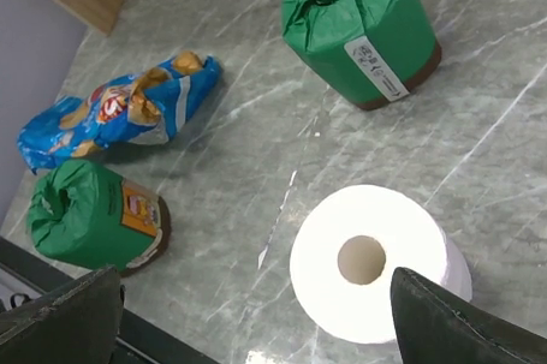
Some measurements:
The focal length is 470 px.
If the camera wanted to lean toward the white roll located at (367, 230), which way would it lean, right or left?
right
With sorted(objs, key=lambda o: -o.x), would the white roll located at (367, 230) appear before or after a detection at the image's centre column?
before
